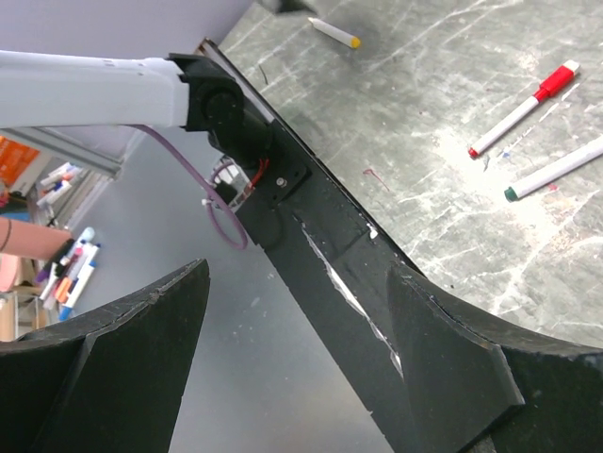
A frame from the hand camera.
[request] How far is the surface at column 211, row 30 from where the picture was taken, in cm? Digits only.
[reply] 66.1
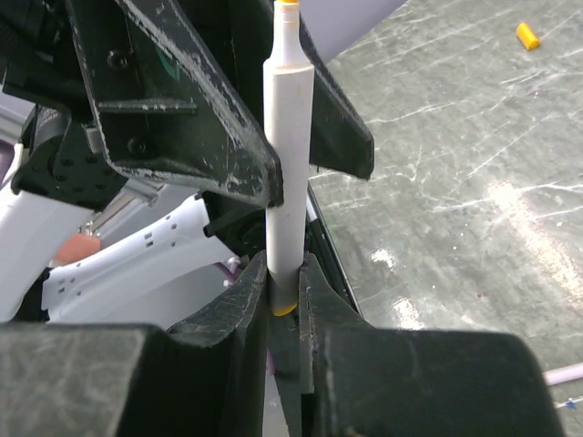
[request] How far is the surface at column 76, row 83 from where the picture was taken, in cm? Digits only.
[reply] 19.6
